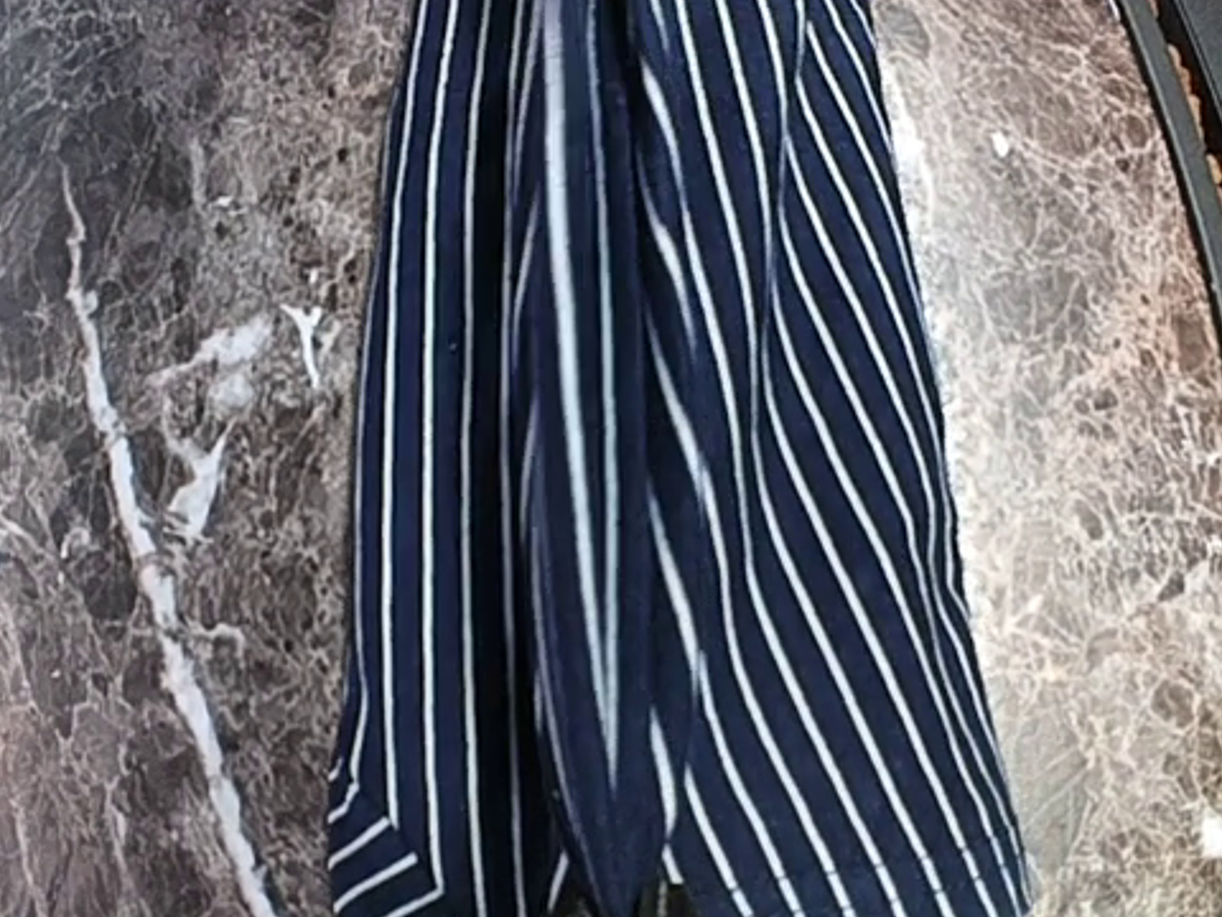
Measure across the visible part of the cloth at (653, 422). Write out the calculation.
Real size ≈ 10.3 cm
Edges: (357, 470), (933, 377)
Size in pixels = sqrt((933 - 357)^2 + (470 - 377)^2) = 583 px
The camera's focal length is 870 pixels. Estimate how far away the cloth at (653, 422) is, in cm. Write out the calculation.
Distance from the camera = focal length * real size / size in pixels = 870 * 10.3 / 583 = 15.4 cm
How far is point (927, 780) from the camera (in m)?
0.135
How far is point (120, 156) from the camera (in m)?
0.165
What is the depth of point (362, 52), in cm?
16.4
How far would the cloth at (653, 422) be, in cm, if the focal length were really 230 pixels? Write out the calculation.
Distance from the camera = focal length * real size / size in pixels = 230 * 10.3 / 583 = 4.1 cm
